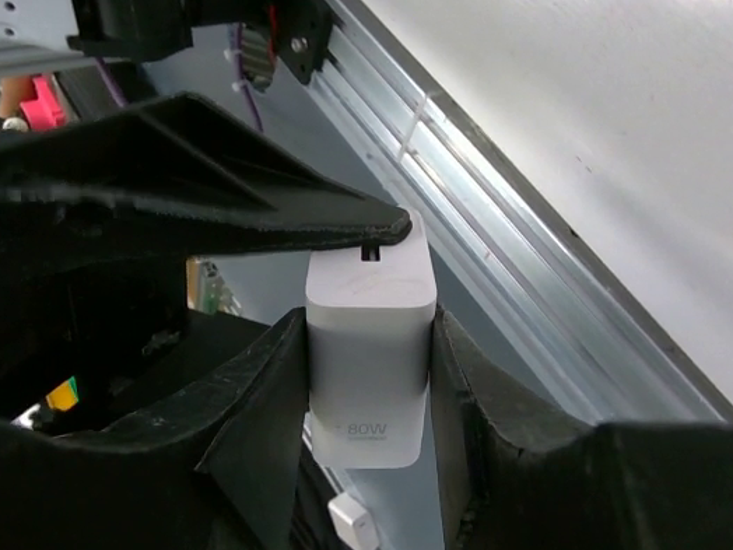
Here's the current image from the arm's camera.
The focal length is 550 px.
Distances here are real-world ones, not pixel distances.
<question>Length of the straight line joining point (698, 107) and point (162, 213)? Round it.</question>
<answer>Estimated: 22 centimeters.</answer>
<question>Depth estimate for point (698, 107), please. Round it.</question>
<answer>Point (698, 107) sits about 22 centimeters away.</answer>
<question>What depth does the camera see point (606, 38) at? Round it.</question>
<answer>Looks like 24 centimeters.</answer>
<question>Say the depth of point (644, 284). Round it.</question>
<answer>It's roughly 28 centimeters from the lens.</answer>
